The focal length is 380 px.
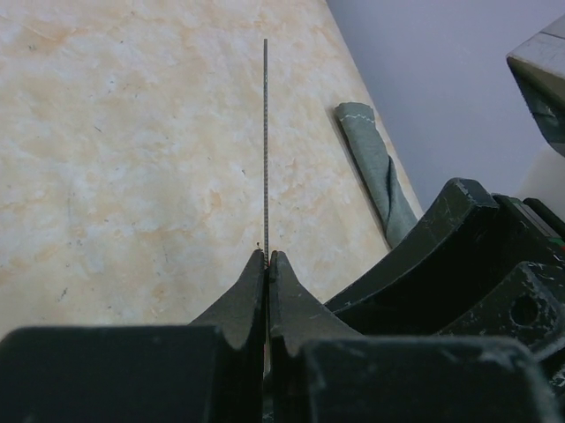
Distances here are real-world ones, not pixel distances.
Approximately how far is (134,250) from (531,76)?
0.286 metres

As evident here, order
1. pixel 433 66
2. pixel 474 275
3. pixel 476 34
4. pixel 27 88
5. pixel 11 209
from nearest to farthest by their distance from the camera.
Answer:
pixel 474 275 → pixel 11 209 → pixel 27 88 → pixel 476 34 → pixel 433 66

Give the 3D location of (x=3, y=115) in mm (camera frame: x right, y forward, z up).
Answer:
(-211, 278, 73)

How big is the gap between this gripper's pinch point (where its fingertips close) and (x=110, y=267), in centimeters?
19.4

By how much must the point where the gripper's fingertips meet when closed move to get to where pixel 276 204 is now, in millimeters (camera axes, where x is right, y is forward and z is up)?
(-2, 293, 27)

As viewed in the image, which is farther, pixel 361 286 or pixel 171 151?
pixel 171 151

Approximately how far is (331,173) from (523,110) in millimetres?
339

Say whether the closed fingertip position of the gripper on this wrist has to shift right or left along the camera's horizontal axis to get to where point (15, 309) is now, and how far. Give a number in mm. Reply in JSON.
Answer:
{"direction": "left", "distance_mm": 170}

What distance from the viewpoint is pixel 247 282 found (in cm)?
10.9

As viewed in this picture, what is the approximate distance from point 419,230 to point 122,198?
253 mm

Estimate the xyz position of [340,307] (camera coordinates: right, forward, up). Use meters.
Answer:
(0.023, 0.156, -0.039)

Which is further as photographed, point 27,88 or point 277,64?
point 277,64

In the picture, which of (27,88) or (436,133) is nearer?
(27,88)

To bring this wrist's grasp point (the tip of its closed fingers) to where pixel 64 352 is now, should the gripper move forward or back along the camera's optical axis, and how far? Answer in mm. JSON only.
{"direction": "back", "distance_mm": 117}

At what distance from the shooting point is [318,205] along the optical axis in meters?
0.493

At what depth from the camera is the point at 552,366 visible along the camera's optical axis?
0.096 m

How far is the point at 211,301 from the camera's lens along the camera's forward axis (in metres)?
0.341

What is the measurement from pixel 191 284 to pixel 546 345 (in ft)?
0.928

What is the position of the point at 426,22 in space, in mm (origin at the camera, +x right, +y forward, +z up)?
(255, 680, 336)

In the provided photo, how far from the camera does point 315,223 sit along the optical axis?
18.76 inches

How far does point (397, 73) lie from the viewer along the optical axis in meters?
0.731

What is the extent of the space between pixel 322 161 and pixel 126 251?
31.0 centimetres

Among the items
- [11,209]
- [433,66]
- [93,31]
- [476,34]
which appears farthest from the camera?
[433,66]

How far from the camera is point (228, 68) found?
470 mm

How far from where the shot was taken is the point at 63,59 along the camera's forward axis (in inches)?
12.87

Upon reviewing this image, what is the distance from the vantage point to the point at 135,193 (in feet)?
1.078

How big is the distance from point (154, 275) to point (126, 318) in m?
0.041
